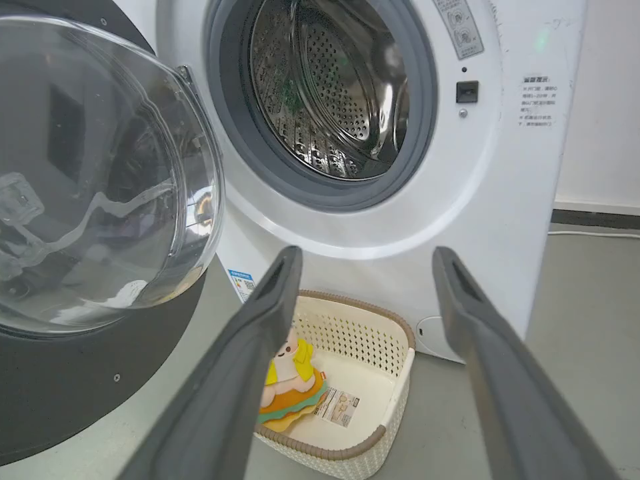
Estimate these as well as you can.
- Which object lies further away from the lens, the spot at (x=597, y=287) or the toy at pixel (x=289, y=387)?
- The spot at (x=597, y=287)
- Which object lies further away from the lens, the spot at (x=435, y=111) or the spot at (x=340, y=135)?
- The spot at (x=340, y=135)
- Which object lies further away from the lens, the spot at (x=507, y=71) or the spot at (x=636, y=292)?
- The spot at (x=636, y=292)
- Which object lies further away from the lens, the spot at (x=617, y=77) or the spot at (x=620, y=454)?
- The spot at (x=617, y=77)
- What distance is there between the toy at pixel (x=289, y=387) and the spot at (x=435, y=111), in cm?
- 46.3 cm
